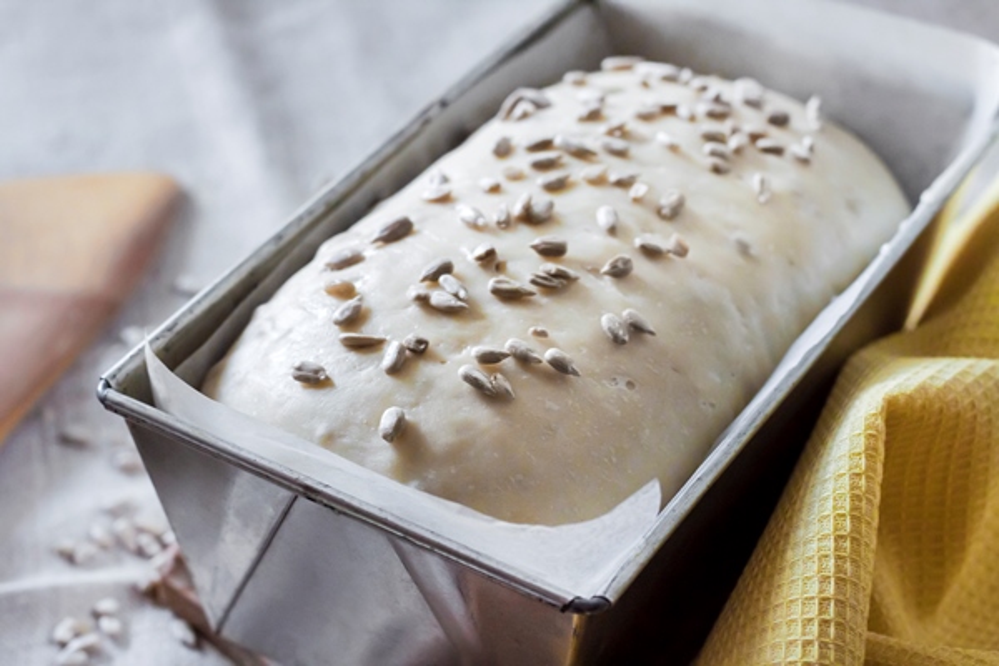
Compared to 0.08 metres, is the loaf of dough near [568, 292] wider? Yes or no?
Yes
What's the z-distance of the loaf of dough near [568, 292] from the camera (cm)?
44.3 centimetres
